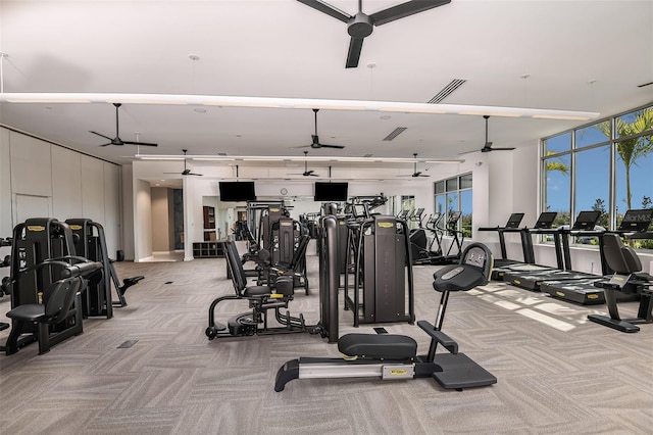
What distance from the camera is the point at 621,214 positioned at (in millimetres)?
6312

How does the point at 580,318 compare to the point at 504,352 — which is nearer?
the point at 504,352

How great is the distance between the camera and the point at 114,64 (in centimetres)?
393

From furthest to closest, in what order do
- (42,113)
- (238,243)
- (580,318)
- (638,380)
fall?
1. (238,243)
2. (42,113)
3. (580,318)
4. (638,380)

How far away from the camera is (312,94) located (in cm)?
510

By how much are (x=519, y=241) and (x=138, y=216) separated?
12.4 metres

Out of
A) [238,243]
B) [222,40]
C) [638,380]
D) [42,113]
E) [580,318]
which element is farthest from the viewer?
[238,243]

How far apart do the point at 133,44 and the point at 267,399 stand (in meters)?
4.06

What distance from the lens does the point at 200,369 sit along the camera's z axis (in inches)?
110

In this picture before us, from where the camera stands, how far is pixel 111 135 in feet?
24.2

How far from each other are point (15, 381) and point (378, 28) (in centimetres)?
484

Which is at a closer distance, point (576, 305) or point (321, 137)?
point (576, 305)

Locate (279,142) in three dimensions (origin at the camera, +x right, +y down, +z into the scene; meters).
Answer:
(-1.35, -2.13, 8.48)

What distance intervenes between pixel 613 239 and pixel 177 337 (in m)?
5.60

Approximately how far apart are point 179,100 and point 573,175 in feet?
28.6

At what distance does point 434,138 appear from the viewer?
815 cm

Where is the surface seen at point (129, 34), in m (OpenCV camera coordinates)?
(-2.19, -2.03, 3.31)

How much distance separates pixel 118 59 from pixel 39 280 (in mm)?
2831

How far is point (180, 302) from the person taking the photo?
16.7ft

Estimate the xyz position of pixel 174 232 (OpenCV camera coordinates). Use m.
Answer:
(-6.82, 0.67, 13.46)

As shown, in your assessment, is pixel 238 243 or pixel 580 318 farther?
pixel 238 243

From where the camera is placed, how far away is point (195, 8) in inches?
115

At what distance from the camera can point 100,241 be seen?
4.28 meters
